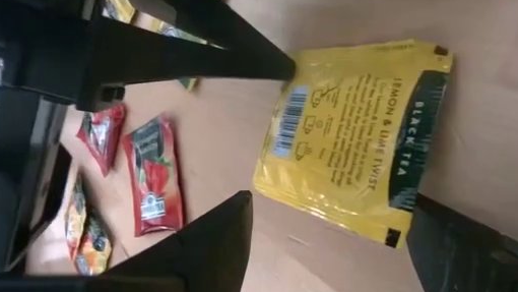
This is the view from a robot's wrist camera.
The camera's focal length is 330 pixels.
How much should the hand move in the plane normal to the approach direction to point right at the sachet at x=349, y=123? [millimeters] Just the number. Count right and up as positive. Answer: 7, 24
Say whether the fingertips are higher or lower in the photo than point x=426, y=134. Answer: lower
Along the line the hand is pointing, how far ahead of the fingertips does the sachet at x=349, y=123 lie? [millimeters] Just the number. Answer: 18
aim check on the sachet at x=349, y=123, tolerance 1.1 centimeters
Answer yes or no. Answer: no
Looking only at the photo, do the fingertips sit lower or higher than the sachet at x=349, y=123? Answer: lower
